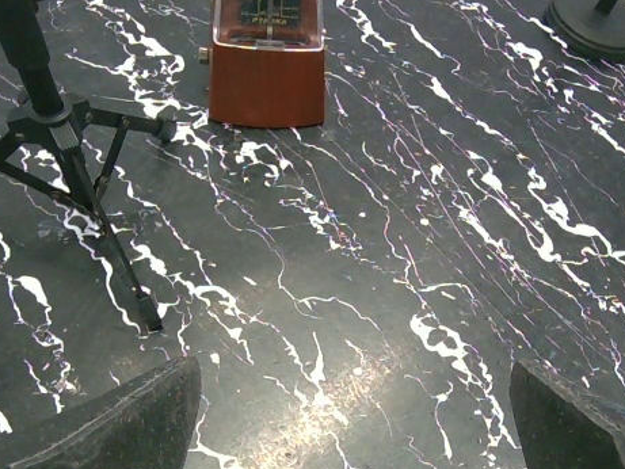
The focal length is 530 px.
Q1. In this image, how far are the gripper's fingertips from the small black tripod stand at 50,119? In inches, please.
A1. 9.2 in

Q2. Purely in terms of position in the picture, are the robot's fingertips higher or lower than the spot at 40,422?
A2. higher

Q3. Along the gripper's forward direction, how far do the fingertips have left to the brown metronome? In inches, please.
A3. 11.7 in

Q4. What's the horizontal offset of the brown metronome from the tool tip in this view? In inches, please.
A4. left 2.7 in

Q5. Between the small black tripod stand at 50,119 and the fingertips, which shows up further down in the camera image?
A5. the fingertips

